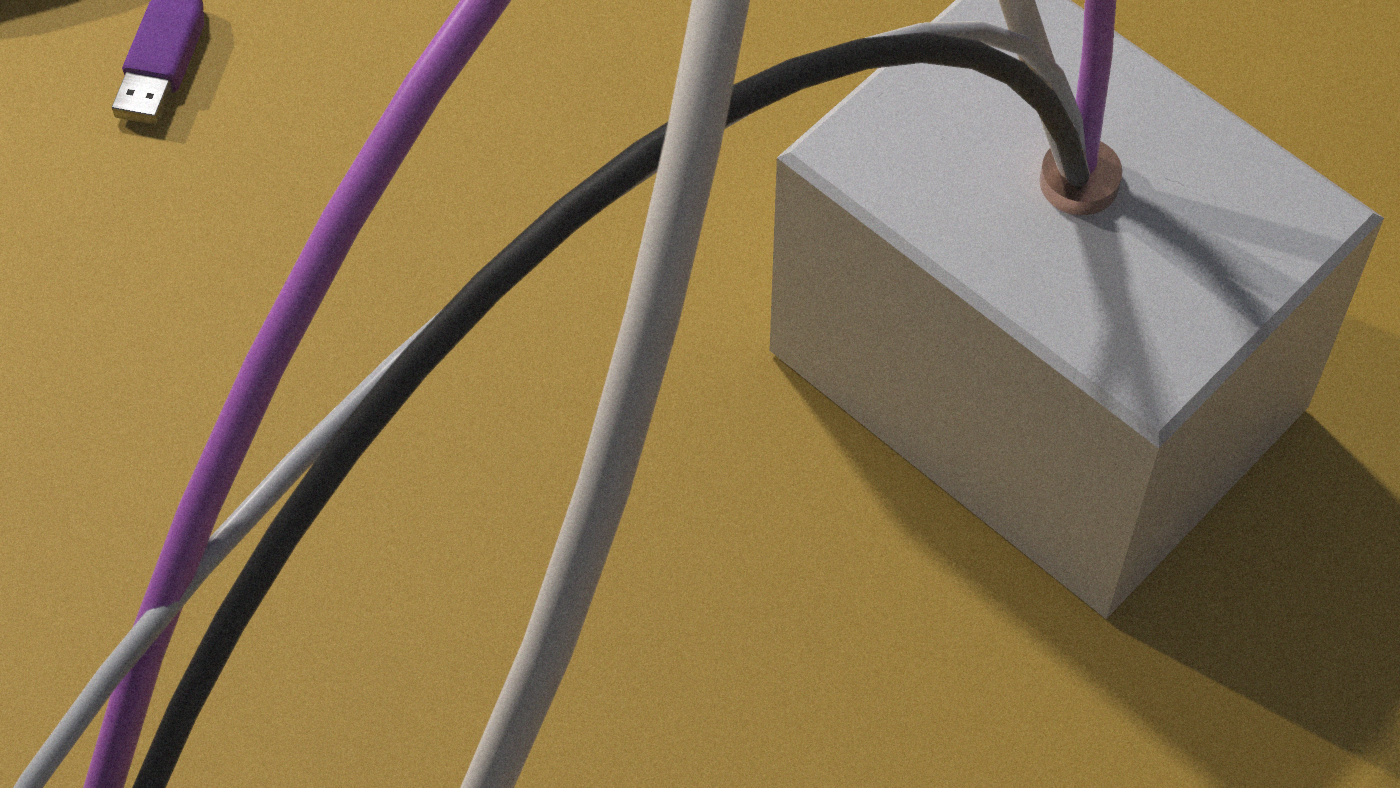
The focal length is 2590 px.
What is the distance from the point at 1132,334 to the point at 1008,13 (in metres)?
0.076

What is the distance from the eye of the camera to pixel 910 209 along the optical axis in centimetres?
55.5

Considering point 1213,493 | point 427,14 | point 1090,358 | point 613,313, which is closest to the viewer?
point 1090,358

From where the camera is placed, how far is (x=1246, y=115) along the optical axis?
672 millimetres

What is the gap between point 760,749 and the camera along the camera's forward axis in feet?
1.915

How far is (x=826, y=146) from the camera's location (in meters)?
0.563

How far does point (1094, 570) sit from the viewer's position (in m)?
0.585

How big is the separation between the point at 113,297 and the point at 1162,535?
26.4 cm

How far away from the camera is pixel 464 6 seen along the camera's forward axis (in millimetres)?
385

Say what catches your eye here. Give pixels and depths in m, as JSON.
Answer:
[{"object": "plug", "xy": [158, 59], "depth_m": 0.672}]

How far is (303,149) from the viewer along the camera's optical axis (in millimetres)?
668

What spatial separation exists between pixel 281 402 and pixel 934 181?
175 mm

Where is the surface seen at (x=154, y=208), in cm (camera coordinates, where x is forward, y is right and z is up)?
(65.9, -13.9, 4.7)

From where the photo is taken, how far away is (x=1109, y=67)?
0.536 meters

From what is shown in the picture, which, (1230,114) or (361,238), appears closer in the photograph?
(1230,114)

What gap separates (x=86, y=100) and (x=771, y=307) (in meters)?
0.195

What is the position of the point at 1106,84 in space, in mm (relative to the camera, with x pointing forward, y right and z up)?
(539, 85, 64)

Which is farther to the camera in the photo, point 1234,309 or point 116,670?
point 1234,309
